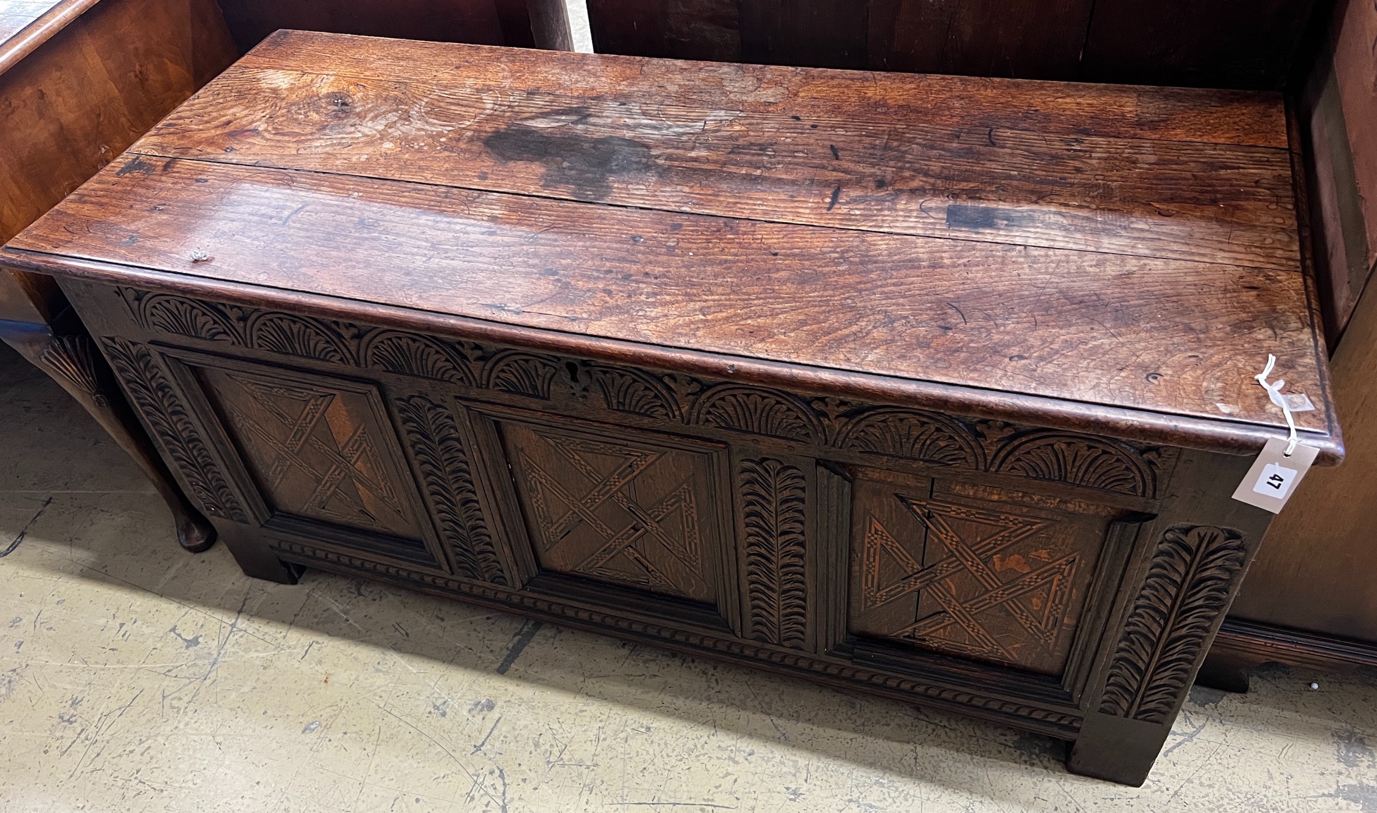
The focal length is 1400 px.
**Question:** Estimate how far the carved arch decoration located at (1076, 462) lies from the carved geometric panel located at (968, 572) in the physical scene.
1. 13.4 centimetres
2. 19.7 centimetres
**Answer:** 2.

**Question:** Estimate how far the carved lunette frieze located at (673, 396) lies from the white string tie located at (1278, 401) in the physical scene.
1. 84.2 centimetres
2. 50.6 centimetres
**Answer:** 2.

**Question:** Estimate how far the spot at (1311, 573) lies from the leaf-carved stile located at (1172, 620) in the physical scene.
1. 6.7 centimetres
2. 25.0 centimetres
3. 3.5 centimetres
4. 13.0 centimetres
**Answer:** 2.

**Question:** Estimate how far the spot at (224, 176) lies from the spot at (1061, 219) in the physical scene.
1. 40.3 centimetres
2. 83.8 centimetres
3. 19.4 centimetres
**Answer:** 2.

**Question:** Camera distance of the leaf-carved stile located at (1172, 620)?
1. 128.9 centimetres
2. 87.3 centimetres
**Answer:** 1.

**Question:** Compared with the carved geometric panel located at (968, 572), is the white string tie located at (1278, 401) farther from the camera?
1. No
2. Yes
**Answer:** 1.

